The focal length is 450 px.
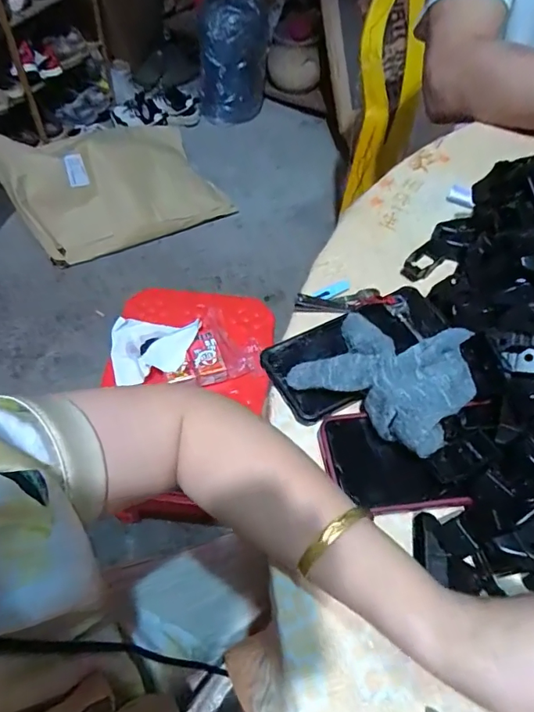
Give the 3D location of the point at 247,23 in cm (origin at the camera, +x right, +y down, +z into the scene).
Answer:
(-8.8, -133.1, 195.5)

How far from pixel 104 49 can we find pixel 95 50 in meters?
0.193

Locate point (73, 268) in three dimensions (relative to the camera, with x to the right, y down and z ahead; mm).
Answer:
(-665, -295, 1545)

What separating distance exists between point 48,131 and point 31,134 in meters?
0.073

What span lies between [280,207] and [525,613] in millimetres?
1868

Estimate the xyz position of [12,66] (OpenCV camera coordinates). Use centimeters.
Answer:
(-91.7, -103.0, 165.9)

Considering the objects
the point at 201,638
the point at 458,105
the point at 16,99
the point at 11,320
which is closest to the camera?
the point at 201,638

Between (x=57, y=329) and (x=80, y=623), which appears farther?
(x=57, y=329)

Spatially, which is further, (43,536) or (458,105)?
(458,105)

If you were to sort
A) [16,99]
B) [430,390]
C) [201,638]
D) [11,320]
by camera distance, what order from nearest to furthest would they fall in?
1. [430,390]
2. [201,638]
3. [11,320]
4. [16,99]

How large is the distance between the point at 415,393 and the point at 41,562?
9.96 inches

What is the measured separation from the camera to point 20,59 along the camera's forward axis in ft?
5.521

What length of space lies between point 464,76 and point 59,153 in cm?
134.3

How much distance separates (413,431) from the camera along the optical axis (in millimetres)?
313

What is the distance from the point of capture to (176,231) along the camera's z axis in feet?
5.534

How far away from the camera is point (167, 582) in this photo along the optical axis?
1.631 ft

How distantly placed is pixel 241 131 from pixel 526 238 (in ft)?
6.942

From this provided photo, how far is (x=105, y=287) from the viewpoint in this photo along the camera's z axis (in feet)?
4.963

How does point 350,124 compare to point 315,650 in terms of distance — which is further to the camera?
point 350,124

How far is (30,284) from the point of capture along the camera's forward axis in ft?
5.005

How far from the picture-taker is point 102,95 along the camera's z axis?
2.059m

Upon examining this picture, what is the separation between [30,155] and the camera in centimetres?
151.0

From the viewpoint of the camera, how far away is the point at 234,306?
83.2cm
